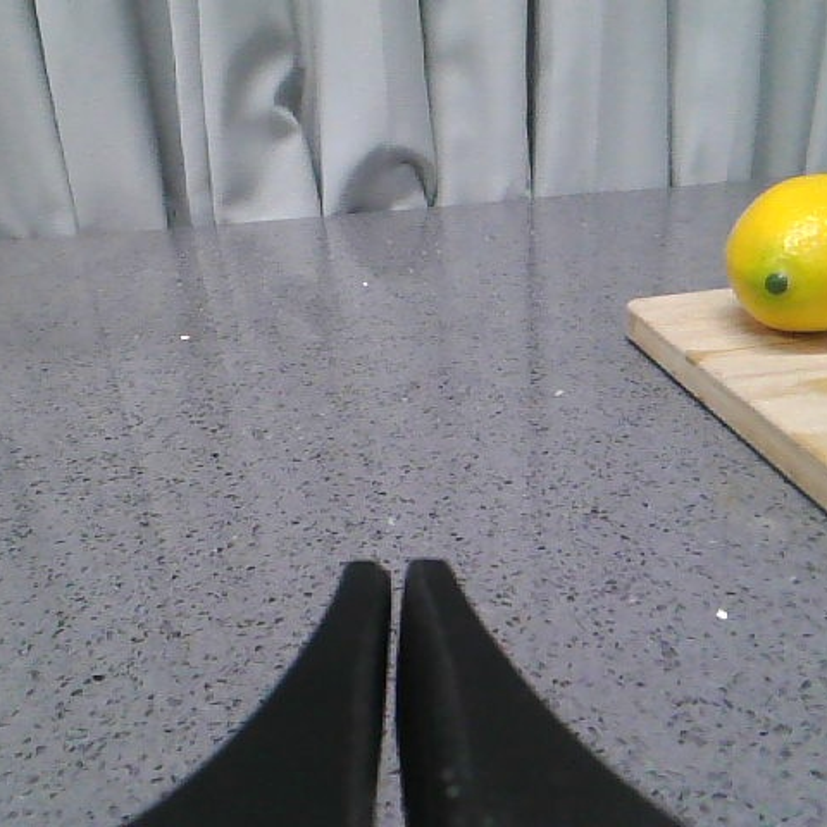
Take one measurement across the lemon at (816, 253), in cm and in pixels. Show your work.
True size ≈ 6.4 cm
Edge pixels: (816, 174), (816, 329)
Size in the image = 329 − 174 = 155 px
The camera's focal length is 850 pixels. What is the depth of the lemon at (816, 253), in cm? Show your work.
Depth = focal length × true size ÷ size in the image = 850 × 6.4 ÷ 155 = 35.1 cm
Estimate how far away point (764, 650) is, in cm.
22.4
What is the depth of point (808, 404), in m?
0.310
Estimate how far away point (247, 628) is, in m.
0.245
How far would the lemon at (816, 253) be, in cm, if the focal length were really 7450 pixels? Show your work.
Depth = focal length × true size ÷ size in the image = 7450 × 6.4 ÷ 155 = 307.6 cm
